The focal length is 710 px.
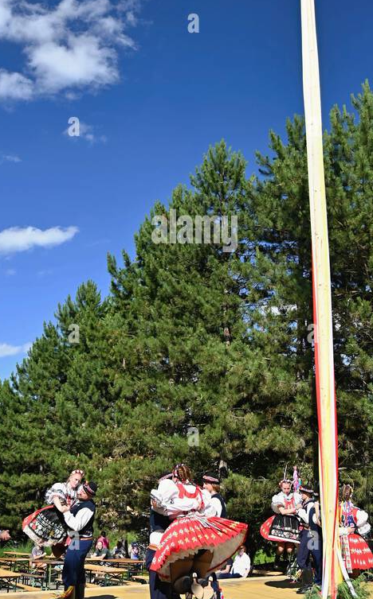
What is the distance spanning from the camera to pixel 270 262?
18.8m

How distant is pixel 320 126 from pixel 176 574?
17.0ft

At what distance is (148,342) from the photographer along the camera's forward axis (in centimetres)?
2216

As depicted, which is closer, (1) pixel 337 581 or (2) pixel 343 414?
(1) pixel 337 581

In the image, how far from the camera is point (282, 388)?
17307 mm

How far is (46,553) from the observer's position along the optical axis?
70.8ft

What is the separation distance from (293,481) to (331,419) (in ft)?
23.3

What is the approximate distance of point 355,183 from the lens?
620 inches

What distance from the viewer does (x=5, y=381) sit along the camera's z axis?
38.7 metres

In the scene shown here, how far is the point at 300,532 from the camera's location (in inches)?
489

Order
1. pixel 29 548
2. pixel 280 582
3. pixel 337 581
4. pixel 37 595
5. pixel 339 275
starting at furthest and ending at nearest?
pixel 29 548 → pixel 339 275 → pixel 280 582 → pixel 37 595 → pixel 337 581

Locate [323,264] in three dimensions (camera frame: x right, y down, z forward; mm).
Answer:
(1565, -401, 8003)

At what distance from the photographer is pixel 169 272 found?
23.5m

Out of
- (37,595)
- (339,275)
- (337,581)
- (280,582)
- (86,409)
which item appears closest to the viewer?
(337,581)

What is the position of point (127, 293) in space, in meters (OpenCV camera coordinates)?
(-2.45, -0.24, 29.27)

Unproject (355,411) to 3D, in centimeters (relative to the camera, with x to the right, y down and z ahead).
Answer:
(359, 238, 1509)

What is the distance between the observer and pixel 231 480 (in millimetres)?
17802

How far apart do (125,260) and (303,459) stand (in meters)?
14.2

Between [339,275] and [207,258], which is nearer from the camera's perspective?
[339,275]

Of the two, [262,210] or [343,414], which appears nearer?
[343,414]

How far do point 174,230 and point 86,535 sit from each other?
54.2 ft

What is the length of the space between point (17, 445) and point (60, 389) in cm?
317

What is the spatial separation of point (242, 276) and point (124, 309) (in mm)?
7817
